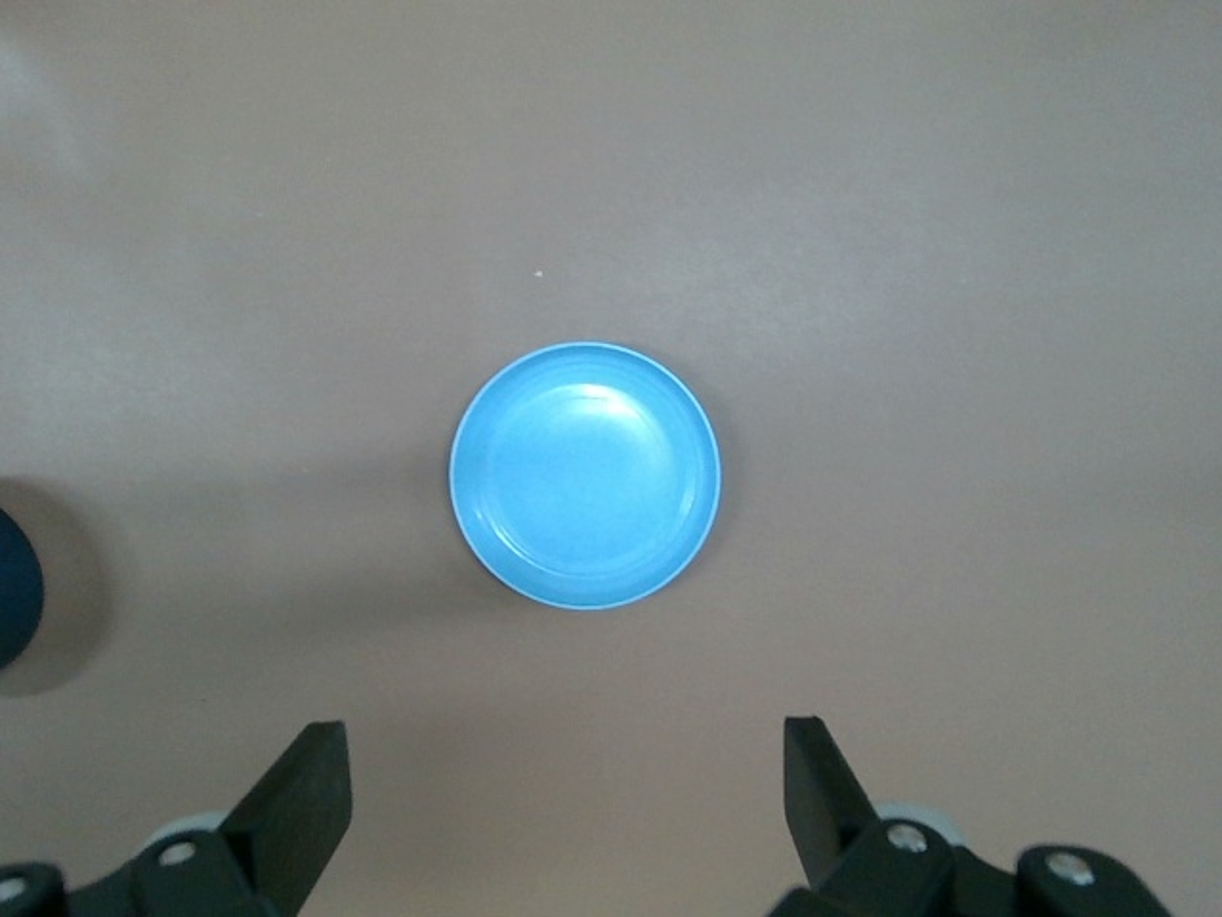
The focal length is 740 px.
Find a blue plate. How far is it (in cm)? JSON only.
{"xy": [583, 459], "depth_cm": 55.3}
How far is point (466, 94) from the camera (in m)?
0.53
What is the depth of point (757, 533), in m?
0.57
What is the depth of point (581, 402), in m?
0.55
